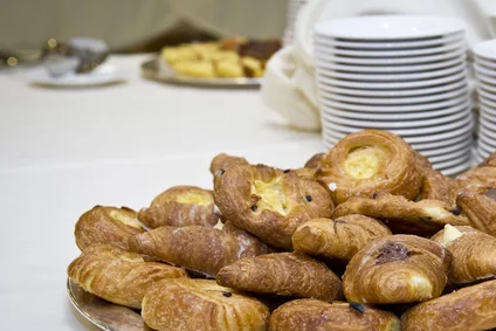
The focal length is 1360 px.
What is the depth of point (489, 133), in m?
1.401
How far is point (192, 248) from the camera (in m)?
1.044
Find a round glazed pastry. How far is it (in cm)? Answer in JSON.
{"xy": [333, 326], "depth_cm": 94.0}
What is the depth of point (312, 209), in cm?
108.9
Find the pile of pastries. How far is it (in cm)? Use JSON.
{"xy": [344, 252], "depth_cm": 101.4}
